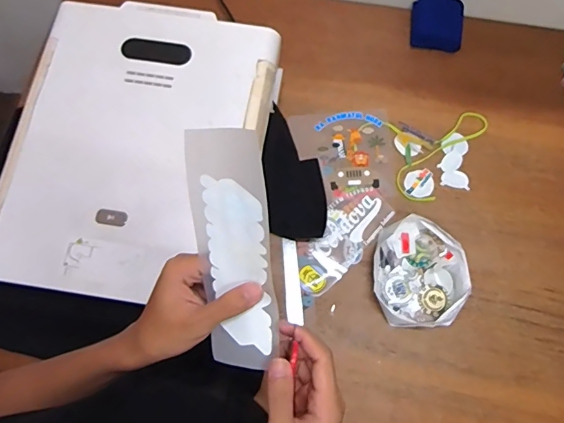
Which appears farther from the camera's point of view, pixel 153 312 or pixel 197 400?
pixel 197 400

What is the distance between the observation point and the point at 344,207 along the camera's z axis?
85.8 cm

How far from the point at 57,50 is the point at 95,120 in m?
0.152

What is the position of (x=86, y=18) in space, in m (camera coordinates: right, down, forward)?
(-0.345, -0.340, 0.762)

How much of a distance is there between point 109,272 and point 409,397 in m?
0.548

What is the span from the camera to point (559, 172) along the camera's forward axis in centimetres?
88.3

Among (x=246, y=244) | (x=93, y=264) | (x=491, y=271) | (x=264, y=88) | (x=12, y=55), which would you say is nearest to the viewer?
(x=246, y=244)

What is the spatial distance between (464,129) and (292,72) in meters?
0.385

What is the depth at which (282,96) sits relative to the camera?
922 mm

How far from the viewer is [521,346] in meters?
0.785

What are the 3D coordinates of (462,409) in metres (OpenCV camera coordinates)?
(0.318, 0.350, 0.763)

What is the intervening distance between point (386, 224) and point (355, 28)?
46.8cm

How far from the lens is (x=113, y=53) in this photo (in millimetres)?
747

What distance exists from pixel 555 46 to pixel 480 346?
0.688m

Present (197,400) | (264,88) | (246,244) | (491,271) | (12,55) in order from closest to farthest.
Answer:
1. (246,244)
2. (197,400)
3. (264,88)
4. (491,271)
5. (12,55)

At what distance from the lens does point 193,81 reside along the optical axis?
737 millimetres

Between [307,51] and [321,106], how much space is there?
141 mm

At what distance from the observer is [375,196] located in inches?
33.93

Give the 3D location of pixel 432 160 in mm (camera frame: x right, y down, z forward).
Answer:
(308, -104, 887)

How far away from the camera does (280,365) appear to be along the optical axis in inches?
13.14

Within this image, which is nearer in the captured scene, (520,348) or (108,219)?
(108,219)

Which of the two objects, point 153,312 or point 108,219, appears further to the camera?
point 108,219

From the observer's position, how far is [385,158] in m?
0.887
